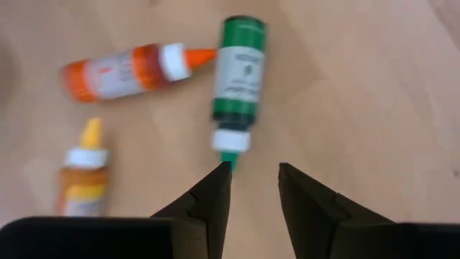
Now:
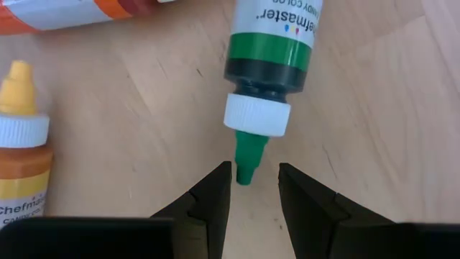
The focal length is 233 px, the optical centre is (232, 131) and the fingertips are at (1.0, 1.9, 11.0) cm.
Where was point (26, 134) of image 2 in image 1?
[93, 160]
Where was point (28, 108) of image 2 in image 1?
[95, 145]
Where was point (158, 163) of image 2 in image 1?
[174, 174]
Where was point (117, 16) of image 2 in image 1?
[150, 88]
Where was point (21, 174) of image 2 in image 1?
[89, 185]
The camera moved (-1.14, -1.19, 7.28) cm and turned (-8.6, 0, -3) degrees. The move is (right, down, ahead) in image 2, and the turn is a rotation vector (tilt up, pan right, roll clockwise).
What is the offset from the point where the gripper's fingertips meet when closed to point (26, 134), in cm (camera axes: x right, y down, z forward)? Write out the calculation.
Match in image 1: (93, 160)
Lens distortion: small
Corrected for the turn = (93, 160) rotated by (8.6, 0, 3) degrees = (93, 118)
Parallax in x = 93 - 26 = 67 px
Pixels from centre = 93 - 232 = -139 px
Depth = (focal length · move right - pixels from centre · move ahead) / parallax = (233 · (-1.14) - (-139) · 7.28) / 67 = (-265.62 - (-1011.92)) / 67 = 746.3 / 67 = 11.1 cm
Right of the camera = (x - centre x) · depth / focal length = (26 - 232) · 11.1 / 233 = -9.8 cm
Down from the camera = (y - centre y) · depth / focal length = (134 - 131) · 11.1 / 233 = 0.1 cm
Offset = (right, down, depth) - fingertips = (-9.8, 0.1, 11.1) - (1.0, 1.9, 11.0) = (-10.8, -1.8, 0.1) cm
Between the fingers? no
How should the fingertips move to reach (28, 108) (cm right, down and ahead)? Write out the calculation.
Match in image 1: (95, 145)
Lens distortion: small
Corrected for the turn = (95, 145) rotated by (8.6, 0, 3) degrees = (95, 103)
Parallax in x = 95 - 28 = 67 px
Pixels from centre = 95 - 232 = -137 px
Depth = (focal length · move right - pixels from centre · move ahead) / parallax = (233 · (-1.14) - (-137) · 7.28) / 67 = (-265.62 - (-997.36)) / 67 = 731.74 / 67 = 10.9 cm
Right of the camera ≈ -9.7 cm
Down from the camera ≈ -1.1 cm
Offset = (right, down, depth) - fingertips = (-9.7, -1.1, 10.9) - (1.0, 1.9, 11.0) = (-10.7, -3.0, -0.1) cm
Between the fingers? no
